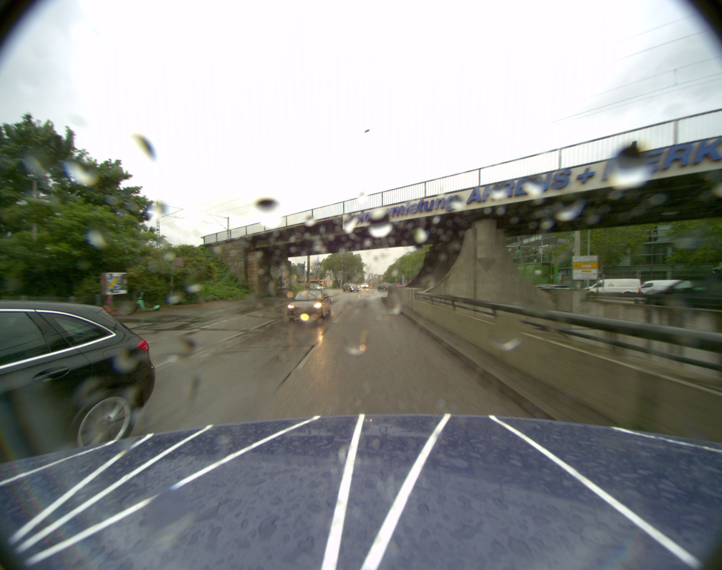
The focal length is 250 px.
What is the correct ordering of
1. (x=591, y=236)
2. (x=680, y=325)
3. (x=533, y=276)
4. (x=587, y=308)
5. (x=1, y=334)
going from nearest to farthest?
(x=1, y=334), (x=680, y=325), (x=587, y=308), (x=533, y=276), (x=591, y=236)

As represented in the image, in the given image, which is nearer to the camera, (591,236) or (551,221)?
(551,221)

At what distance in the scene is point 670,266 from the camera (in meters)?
40.3

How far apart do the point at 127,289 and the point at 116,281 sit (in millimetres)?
1346

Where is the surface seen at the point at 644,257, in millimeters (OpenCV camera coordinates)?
(46522, -5008, 41796)

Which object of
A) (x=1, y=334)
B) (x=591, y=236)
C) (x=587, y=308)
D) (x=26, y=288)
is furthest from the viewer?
(x=591, y=236)

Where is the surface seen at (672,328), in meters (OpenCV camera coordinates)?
(10.21, 1.35, 8.34)

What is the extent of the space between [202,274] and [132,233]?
4227 mm

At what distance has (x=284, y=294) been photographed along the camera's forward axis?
3161 centimetres

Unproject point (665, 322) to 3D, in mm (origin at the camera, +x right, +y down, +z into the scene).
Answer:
(10187, 1161, 8539)

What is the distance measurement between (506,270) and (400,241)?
39.8ft

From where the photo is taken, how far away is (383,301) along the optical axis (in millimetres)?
22662

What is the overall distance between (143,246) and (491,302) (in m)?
20.5

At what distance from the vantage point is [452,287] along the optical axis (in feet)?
43.9

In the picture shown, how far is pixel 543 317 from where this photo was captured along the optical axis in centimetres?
1337

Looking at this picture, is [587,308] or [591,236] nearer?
[587,308]

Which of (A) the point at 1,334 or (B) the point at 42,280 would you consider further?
(B) the point at 42,280

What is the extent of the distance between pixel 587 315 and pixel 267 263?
2574 cm

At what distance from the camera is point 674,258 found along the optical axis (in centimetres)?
3936

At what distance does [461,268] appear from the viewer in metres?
13.4

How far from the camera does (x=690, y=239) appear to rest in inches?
1461

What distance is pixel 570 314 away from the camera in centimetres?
1250

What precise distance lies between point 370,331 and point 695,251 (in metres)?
56.8
